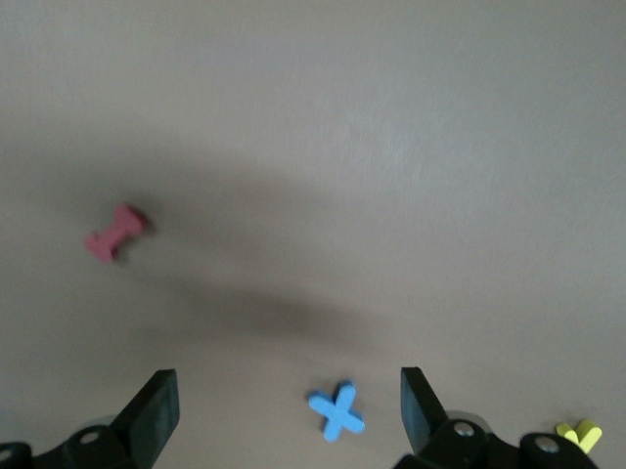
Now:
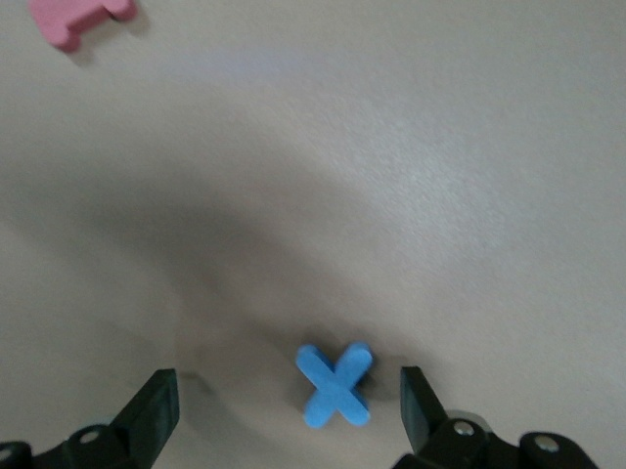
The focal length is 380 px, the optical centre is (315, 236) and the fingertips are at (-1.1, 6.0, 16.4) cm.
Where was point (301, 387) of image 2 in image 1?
[316, 416]
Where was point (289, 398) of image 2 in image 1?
[306, 426]
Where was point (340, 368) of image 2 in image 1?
[336, 400]
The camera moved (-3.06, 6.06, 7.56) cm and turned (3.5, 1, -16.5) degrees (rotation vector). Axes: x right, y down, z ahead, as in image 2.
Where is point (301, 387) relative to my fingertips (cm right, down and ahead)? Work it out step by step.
Match in image 1: (316, 416)
Lens distortion: small
Without the rotation = (316, 416) rotated by (-3.5, -1, 16.5) degrees = (253, 437)
Shift in y = 437 − 387 = 50 px
Pixels from centre = 437 − 236 = 201 px
Depth = (focal length × move down − pixels from centre × move ahead) / shift = (380 × 6.06 − 201 × 7.56) / 50 = (2302.8 − 1519.56) / 50 = 783.24 / 50 = 15.7 cm
Right of the camera = (x − centre x) × depth / focal length = (301 − 315) × 15.7 / 380 = -0.6 cm
Down from the camera = (y − centre y) × depth / focal length = (387 − 236) × 15.7 / 380 = 6.2 cm
From the fingertips = (right, down, depth) − fingertips = (-0.6, 6.2, 15.7) − (-1.1, 6.0, 16.4) = (0.5, 0.2, -0.7) cm
Is that point where the fingertips would close? yes
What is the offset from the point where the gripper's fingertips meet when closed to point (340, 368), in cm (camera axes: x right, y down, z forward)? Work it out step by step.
Match in image 1: (336, 400)
Lens distortion: small
Without the rotation = (336, 400) rotated by (-3.5, -1, 16.5) degrees = (278, 426)
Shift in x = 278 − 340 = -62 px
Pixels from centre = 278 − 315 = -37 px
Depth = (focal length × move right − pixels from centre × move ahead) / shift = (380 × (-3.06) − (-37) × 7.56) / (-62) = (-1162.8 − (-279.72)) / (-62) = -883.08 / (-62) = 14.2 cm
Right of the camera = (x − centre x) × depth / focal length = (340 − 315) × 14.2 / 380 = 0.9 cm
Down from the camera = (y − centre y) × depth / focal length = (368 − 236) × 14.2 / 380 = 4.9 cm
From the fingertips = (right, down, depth) − fingertips = (0.9, 4.9, 14.2) − (-1.1, 6.0, 16.4) = (2.0, -1.1, -2.2) cm
Is that point where the fingertips would close? maybe
